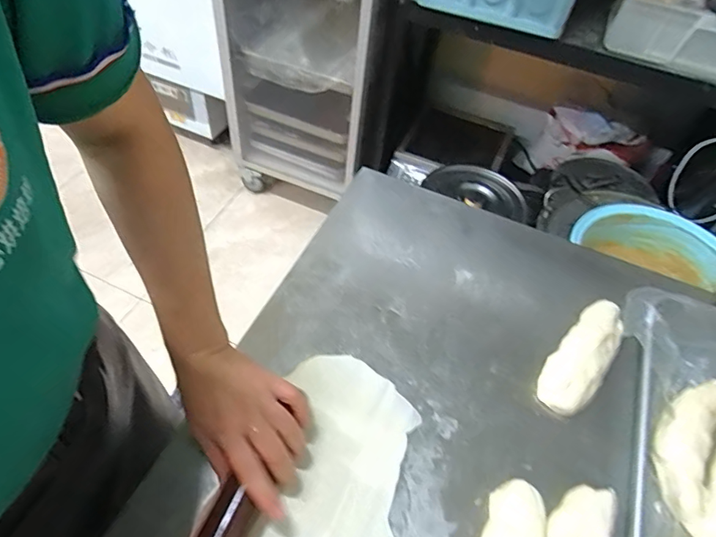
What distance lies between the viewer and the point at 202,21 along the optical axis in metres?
1.409

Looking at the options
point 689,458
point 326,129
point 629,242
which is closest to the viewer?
point 689,458

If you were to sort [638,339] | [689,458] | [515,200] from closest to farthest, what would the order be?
[689,458] → [638,339] → [515,200]

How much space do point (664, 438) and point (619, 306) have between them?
0.154 metres

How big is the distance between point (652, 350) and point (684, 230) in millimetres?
759

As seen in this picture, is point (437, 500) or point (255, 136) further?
point (255, 136)

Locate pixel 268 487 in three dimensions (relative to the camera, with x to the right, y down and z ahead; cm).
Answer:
(-7.4, 17.9, 37.6)

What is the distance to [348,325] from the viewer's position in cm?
53.5

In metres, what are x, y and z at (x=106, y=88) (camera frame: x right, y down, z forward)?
(-0.142, -0.101, 0.259)

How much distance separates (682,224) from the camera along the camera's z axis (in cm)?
109.0

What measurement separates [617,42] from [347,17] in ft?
2.238

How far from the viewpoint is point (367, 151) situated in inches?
61.17

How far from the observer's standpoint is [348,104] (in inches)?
55.60

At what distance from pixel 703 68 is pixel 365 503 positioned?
117.2 centimetres

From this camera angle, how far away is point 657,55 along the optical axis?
1047mm

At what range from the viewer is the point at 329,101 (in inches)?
56.99

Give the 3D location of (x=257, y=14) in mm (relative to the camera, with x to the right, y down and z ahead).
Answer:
(-316, -785, 1443)

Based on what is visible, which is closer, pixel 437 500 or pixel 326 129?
pixel 437 500

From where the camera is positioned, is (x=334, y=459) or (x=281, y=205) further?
(x=281, y=205)

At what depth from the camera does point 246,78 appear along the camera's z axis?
1.511 meters

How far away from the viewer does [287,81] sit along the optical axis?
1441mm

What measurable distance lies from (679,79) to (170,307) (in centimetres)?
118.6

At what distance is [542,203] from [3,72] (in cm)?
138.0
